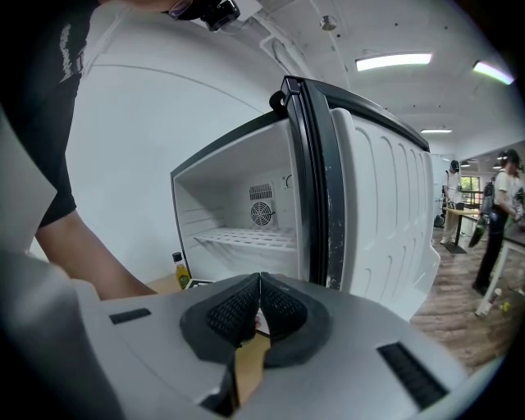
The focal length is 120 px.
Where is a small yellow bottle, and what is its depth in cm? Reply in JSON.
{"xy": [183, 276], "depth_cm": 37.0}
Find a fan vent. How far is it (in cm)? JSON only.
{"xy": [261, 213], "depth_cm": 41.1}
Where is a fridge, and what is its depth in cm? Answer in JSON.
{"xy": [317, 191], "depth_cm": 9.8}
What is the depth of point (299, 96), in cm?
9.0
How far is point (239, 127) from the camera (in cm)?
17.9
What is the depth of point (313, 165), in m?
0.097
